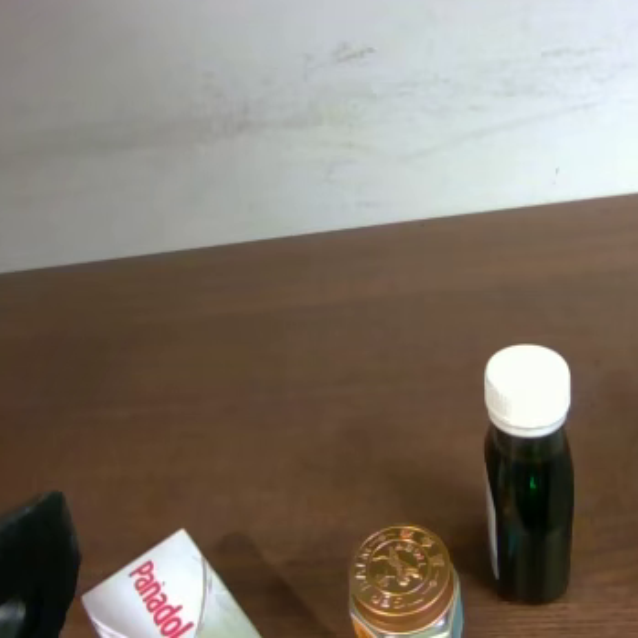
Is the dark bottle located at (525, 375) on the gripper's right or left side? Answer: Right
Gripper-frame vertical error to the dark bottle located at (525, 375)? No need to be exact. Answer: Down 0.04m
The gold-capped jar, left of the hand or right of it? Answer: Right
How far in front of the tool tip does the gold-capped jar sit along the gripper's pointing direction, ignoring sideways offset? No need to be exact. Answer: About 0.08m
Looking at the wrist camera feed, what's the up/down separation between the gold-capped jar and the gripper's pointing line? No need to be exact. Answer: Down 0.11m
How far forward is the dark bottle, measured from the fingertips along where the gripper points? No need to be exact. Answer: About 0.11m
